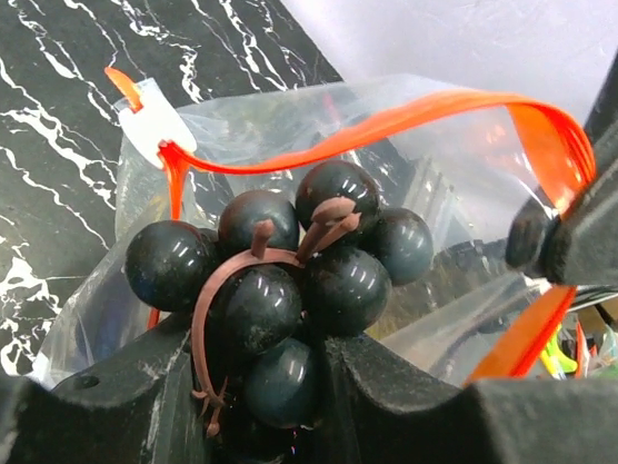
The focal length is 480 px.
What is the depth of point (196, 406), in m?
0.10
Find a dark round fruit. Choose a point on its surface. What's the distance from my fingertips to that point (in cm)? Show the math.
Where the fingertips would meet: pixel (262, 297), depth ≈ 14.9 cm
Dark round fruit: pixel (171, 262), depth ≈ 10.7 cm
Ahead = object depth − fingertip depth = 10.7 − 14.9 = -4.2 cm
Right of the fingertips ≈ -2.0 cm
Down from the fingertips ≈ -1.3 cm
Total distance = √(ahead² + right² + down²) = √((-4.2)² + (-2.0)² + (-1.3)²) = 4.8 cm
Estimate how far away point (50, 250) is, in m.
0.32
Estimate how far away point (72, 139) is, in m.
0.36
